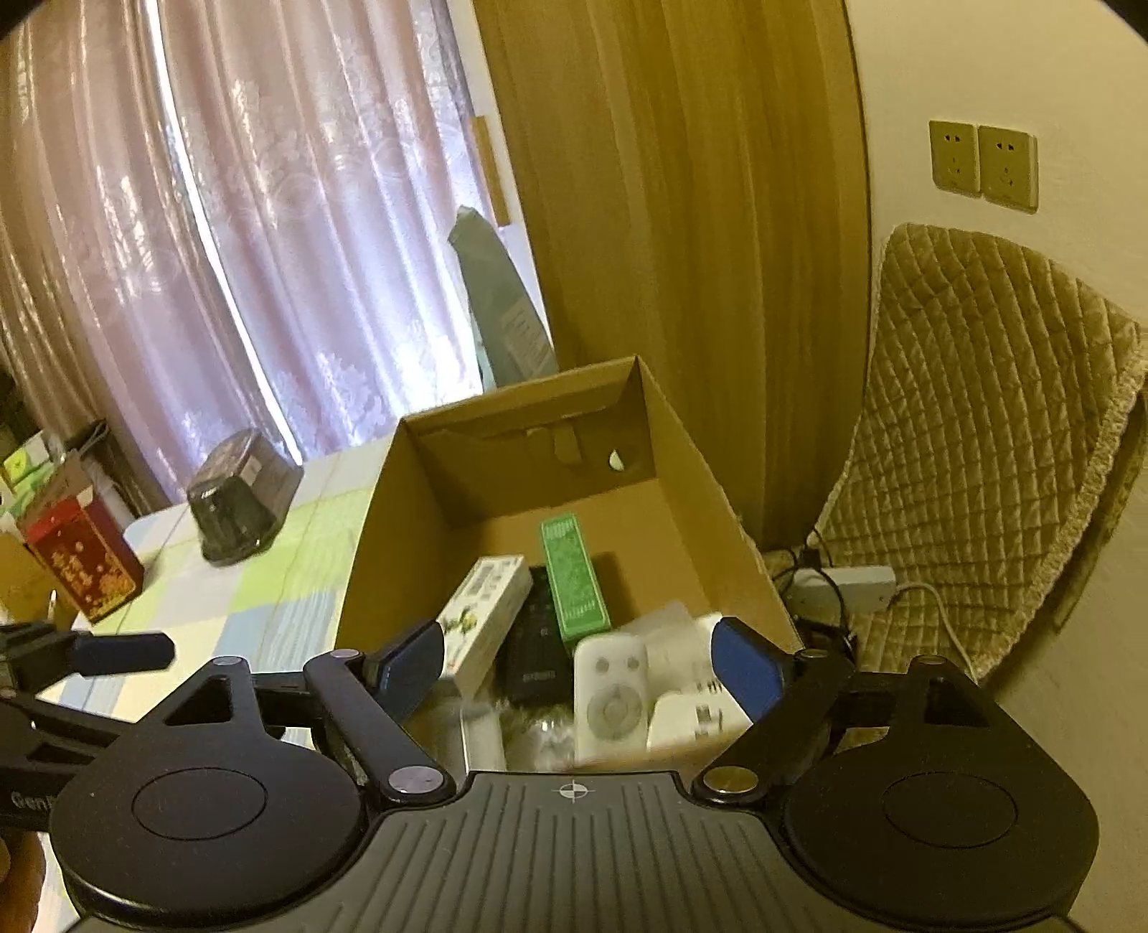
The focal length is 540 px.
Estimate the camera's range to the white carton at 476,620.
About 32.8 centimeters

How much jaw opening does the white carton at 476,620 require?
About 4.5 centimeters

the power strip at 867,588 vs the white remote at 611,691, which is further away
The power strip

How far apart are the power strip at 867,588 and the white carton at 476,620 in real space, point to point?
About 58.3 centimeters

